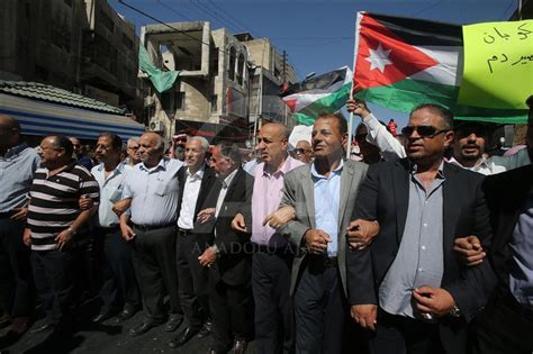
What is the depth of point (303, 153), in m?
4.867
